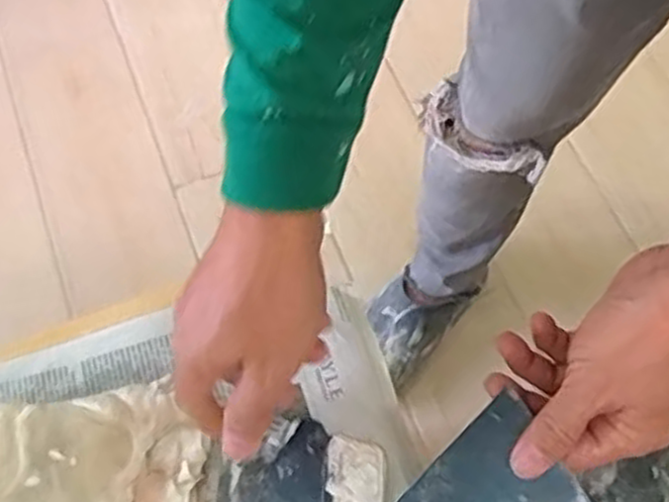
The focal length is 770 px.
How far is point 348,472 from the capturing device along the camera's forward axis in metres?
0.471

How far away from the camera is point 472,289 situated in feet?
3.404

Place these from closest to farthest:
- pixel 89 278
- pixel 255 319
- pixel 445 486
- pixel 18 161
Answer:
pixel 255 319 → pixel 445 486 → pixel 89 278 → pixel 18 161

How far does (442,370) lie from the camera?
1.071 m

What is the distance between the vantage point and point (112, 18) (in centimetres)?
132.5

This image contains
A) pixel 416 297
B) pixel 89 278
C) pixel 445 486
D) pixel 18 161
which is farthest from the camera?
pixel 18 161

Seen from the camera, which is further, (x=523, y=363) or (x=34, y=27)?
(x=34, y=27)

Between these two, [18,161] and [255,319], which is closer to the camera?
[255,319]

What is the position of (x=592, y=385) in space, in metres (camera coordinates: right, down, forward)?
(0.131, 0.069, 0.399)

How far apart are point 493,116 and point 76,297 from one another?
72.3 centimetres

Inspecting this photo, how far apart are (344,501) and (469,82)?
360 mm

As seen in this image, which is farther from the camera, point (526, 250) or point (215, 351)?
point (526, 250)

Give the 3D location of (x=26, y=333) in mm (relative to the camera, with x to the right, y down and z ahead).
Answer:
(-465, 124, 1136)

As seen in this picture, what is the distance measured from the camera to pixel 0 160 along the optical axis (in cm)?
124.9

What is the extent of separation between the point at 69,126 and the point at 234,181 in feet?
3.228

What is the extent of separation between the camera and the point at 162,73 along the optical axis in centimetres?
128.1

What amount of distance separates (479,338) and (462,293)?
0.097 metres

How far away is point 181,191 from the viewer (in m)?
1.209

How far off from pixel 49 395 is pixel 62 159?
80.3cm

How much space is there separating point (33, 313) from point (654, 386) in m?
0.973

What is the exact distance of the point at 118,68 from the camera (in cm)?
128.7

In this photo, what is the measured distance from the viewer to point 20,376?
49.9cm

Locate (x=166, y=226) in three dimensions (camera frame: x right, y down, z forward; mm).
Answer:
(-260, -37, 1182)
